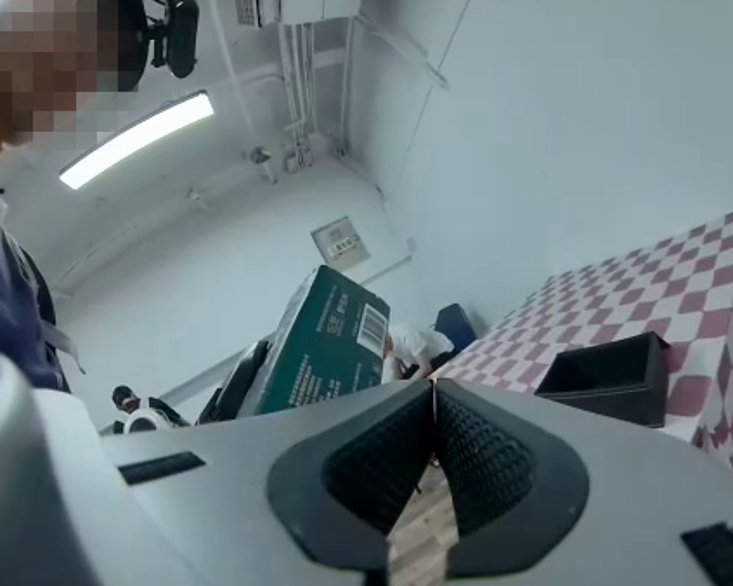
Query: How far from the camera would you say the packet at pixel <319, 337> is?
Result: 0.20 meters.
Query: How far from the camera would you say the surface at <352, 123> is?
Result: 2.54 meters.
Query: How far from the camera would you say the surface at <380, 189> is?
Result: 2.88 meters.
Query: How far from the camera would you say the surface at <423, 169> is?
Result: 1.85 meters.
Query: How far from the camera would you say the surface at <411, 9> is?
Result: 1.01 meters.
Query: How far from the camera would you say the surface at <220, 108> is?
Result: 1.96 meters.
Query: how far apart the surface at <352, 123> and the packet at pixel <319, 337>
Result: 2.99 meters.
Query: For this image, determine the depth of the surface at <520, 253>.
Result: 1.37 meters.
